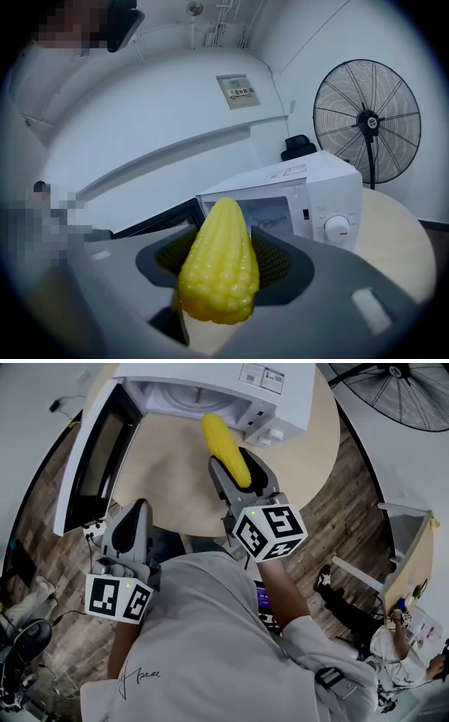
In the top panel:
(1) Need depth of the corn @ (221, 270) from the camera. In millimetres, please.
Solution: 56 millimetres
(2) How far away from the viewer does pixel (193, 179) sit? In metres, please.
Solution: 1.182 metres
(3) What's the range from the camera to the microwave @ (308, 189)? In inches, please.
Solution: 5.3 inches
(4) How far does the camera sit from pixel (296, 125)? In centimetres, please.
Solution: 121.0 centimetres
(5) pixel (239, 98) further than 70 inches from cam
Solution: Nope
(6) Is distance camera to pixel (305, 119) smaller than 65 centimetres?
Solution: Nope
